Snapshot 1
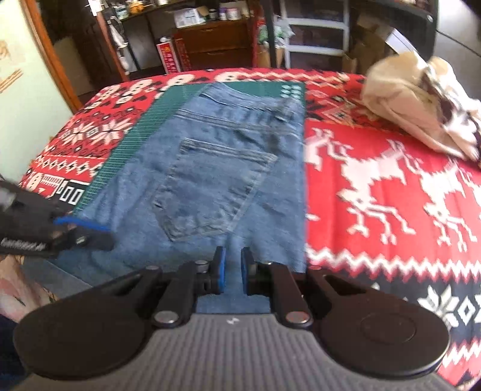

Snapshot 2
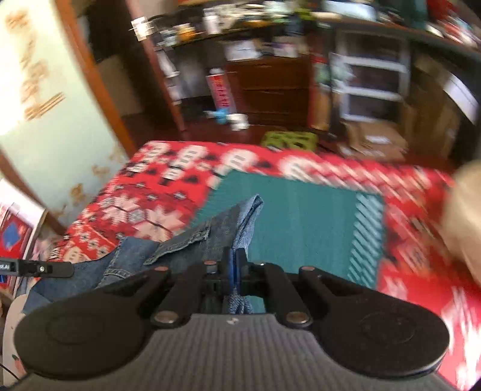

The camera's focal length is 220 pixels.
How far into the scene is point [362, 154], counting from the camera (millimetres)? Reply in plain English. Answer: Depth: 1081 mm.
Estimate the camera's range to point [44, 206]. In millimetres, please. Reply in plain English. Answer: Point [44, 206] sits about 990 mm away.
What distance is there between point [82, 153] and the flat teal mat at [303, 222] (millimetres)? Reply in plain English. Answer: The distance is about 1388 mm.
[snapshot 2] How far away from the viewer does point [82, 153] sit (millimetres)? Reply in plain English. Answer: It's 1169 mm away.
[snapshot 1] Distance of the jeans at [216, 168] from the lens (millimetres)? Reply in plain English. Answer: The jeans at [216, 168] sits about 250 mm away.
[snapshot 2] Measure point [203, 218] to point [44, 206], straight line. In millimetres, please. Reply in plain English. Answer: About 1238 mm.
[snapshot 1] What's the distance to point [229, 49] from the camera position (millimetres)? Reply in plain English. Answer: It's roughly 1262 mm from the lens.
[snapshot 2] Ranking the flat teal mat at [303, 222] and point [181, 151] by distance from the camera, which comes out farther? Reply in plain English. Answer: Point [181, 151], by depth.
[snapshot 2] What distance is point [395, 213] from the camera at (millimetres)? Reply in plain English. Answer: I'd estimate 283 mm.
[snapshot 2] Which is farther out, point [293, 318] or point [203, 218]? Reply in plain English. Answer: That would be point [203, 218].
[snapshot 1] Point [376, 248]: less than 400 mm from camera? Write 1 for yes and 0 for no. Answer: 1
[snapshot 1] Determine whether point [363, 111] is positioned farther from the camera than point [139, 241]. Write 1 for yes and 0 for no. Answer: 1
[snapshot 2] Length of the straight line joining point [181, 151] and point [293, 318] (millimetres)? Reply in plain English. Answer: About 553 mm, straight-line.
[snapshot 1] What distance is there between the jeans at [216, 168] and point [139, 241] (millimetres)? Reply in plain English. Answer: 117 mm
